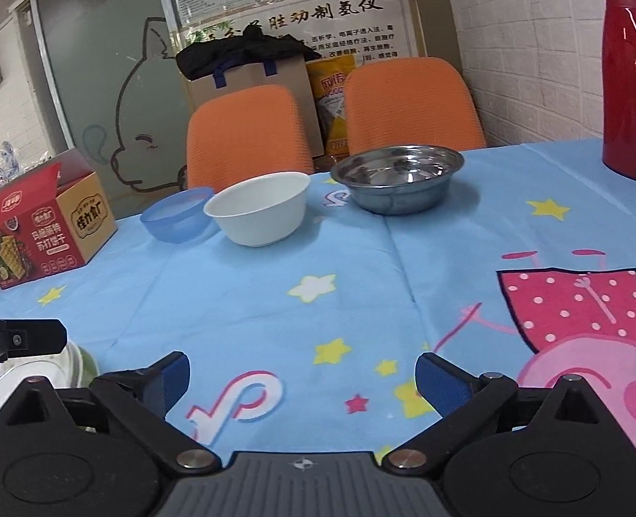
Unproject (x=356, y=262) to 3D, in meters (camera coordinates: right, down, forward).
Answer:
(0.032, 0.003, 0.305)

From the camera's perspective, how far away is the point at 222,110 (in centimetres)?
92.8

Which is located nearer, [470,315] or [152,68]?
[470,315]

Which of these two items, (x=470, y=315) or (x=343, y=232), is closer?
(x=470, y=315)

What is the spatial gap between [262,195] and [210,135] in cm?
63.5

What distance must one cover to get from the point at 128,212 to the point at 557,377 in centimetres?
187.1

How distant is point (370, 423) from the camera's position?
0.170m

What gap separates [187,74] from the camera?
1.124 m

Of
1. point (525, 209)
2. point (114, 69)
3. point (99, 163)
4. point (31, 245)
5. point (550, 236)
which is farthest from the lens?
point (99, 163)

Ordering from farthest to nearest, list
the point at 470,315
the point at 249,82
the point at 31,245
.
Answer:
the point at 249,82, the point at 31,245, the point at 470,315

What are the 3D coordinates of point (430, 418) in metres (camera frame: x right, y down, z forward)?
(0.057, 0.080, 0.164)

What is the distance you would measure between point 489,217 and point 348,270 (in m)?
0.154

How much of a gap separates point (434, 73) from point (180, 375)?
1.003 meters

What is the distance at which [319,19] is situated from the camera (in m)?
1.160

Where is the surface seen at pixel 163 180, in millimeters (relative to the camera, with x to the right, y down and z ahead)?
(-723, -369, 1563)

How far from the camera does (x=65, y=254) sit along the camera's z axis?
0.434 metres

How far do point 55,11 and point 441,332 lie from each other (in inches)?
80.66

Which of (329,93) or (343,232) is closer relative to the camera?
(343,232)

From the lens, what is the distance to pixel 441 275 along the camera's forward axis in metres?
0.264

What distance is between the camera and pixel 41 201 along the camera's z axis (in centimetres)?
39.5

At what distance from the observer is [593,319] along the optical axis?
0.183 meters

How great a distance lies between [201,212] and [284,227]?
4.74 inches

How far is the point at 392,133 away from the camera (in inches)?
35.69
